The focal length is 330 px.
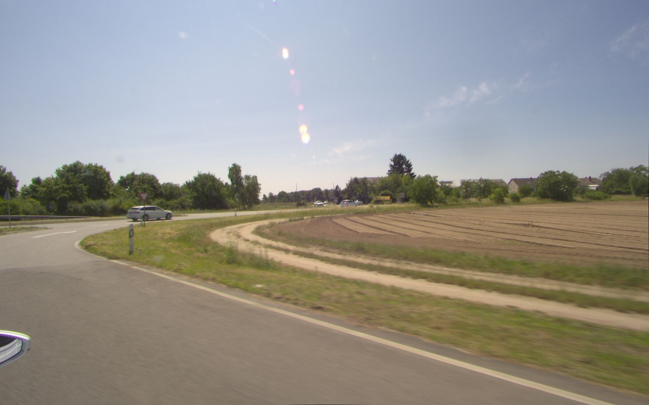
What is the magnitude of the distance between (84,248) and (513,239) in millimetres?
17801

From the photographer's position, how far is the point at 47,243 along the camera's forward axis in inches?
571

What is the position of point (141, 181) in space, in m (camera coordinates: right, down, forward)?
(-43.62, -6.14, 78.91)

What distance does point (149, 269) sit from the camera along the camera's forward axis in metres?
8.42

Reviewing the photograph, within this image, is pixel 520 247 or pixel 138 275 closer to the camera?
pixel 138 275

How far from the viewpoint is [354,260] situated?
32.9 feet

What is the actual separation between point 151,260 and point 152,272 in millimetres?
1802

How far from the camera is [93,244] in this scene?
13.0m

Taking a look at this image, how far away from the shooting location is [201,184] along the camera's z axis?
7990 cm

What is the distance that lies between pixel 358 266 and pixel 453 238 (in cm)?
737

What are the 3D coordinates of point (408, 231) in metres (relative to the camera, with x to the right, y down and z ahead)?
(4.86, 1.30, 19.35)

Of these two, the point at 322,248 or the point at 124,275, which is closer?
the point at 124,275

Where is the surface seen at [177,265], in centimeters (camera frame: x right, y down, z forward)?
(-397, 147, 896)

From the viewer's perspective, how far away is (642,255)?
10222 mm

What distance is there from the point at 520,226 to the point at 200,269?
69.7 ft

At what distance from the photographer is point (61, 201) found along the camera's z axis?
2237 inches

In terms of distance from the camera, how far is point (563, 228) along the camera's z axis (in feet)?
68.1

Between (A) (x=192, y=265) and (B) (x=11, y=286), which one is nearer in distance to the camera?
(B) (x=11, y=286)

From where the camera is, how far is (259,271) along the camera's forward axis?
28.0ft

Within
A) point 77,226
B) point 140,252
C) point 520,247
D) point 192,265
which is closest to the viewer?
point 192,265

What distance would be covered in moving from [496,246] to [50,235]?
22.2 meters

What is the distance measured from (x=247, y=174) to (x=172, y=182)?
19526 mm

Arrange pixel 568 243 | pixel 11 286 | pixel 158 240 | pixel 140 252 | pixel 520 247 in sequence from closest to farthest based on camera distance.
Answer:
1. pixel 11 286
2. pixel 140 252
3. pixel 520 247
4. pixel 568 243
5. pixel 158 240
